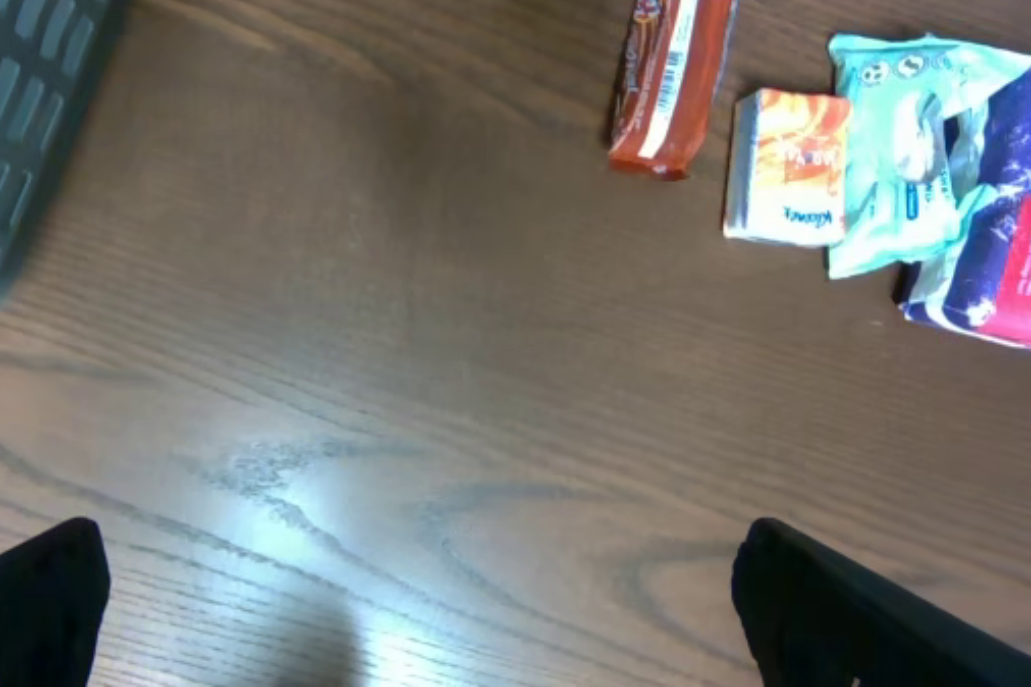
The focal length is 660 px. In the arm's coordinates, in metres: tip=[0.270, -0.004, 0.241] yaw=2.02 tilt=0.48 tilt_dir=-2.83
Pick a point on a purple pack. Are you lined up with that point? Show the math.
Purple pack: at (987, 292)
Where the gripper would land: (381, 393)
Gap right in the image ≈ 0.281 m
Gap up in the image ≈ 0.055 m
Image right, in the arm's axes = (cos(yaw), sin(yaw)) = (cos(2.02), sin(2.02)) = (-0.434, 0.901)
Image up, in the arm's axes = (-sin(yaw), cos(yaw)) = (-0.901, -0.434)
Move = gap right × image right + gap up × image up = 0.281 × (-0.434, 0.901) + 0.055 × (-0.901, -0.434) = (-0.172, 0.229) m
Goal = tip + move = (0.270, -0.004) + (-0.172, 0.229) = (0.098, 0.225) m
Distance to move = √((-0.172)² + 0.229²) = 0.286 m
Lined up (within 0.02 m)? 0.286 ≥ 0.02, so no
